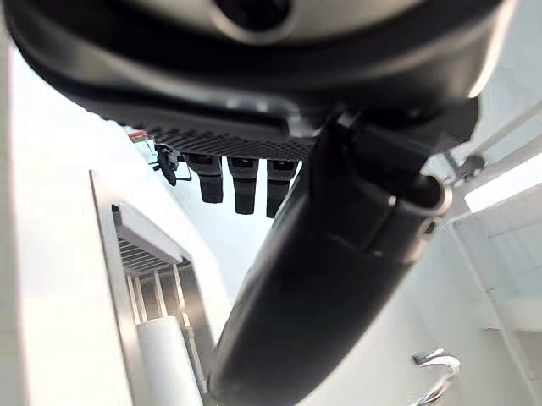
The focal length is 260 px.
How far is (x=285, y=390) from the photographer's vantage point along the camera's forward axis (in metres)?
0.080

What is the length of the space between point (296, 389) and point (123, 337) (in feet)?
0.664

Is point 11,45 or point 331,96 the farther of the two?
point 11,45

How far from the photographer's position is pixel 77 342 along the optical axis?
164 millimetres

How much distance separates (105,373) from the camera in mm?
180

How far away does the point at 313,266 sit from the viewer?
0.200 ft

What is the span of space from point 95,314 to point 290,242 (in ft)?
0.667

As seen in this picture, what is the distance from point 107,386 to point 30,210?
5.06 inches

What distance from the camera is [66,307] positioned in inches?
6.52

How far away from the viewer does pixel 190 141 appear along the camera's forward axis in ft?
0.251

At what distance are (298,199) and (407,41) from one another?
3.6 cm

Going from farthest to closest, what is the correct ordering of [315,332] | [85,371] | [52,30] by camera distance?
[85,371] > [315,332] > [52,30]

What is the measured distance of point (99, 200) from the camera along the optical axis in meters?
0.257

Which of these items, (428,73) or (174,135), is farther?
(174,135)

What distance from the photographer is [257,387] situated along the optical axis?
84 mm

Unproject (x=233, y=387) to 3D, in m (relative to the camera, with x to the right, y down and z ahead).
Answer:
(-0.017, 0.059, 0.088)

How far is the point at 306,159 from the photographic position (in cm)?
6.4

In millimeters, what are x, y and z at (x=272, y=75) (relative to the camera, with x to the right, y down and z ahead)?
(-2, -25, 47)

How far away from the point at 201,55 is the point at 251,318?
0.064 metres

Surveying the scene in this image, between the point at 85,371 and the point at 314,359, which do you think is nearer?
the point at 314,359

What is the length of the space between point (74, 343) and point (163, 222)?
12.75 inches

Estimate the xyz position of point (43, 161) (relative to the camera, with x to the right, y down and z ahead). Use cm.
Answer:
(-18.0, -4.0, 19.4)

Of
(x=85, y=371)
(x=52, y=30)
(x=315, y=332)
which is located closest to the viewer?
(x=52, y=30)
